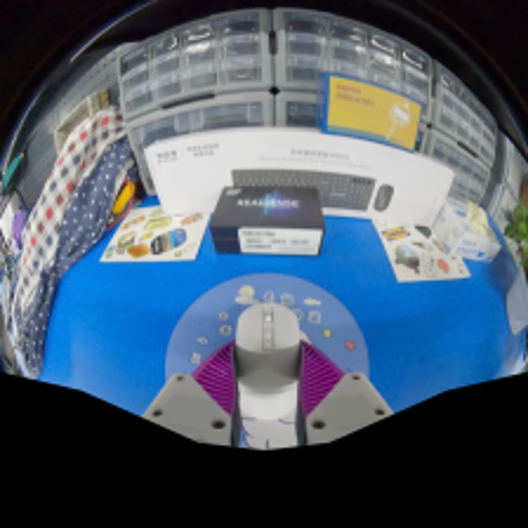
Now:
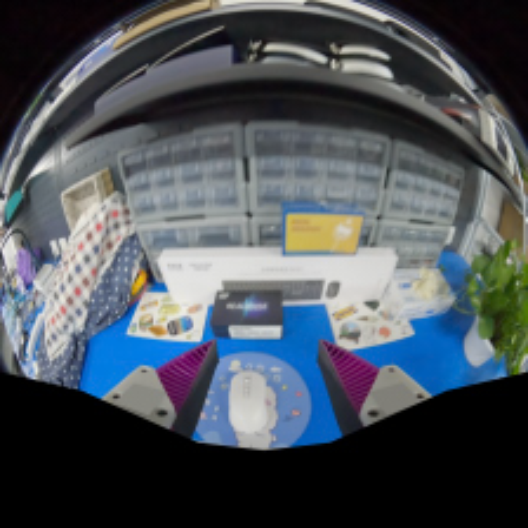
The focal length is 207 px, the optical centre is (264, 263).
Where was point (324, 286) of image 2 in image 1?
[373, 190]
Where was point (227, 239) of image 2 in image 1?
[243, 122]
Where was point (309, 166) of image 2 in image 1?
[351, 48]
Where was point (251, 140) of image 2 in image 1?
[279, 18]
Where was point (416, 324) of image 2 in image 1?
[469, 264]
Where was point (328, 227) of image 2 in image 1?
[383, 104]
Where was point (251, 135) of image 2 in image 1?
[279, 15]
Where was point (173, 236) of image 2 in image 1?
[170, 126]
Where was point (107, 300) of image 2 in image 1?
[81, 219]
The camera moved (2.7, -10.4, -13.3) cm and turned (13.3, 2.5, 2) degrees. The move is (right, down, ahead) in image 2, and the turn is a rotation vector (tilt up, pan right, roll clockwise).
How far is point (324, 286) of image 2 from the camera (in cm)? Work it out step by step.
Match in image 1: (373, 190)
Lens distortion: too large to triangulate
Depth: about 44.1 cm
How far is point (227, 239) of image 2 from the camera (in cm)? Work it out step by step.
Match in image 1: (243, 122)
Lens distortion: too large to triangulate
Depth: about 44.7 cm
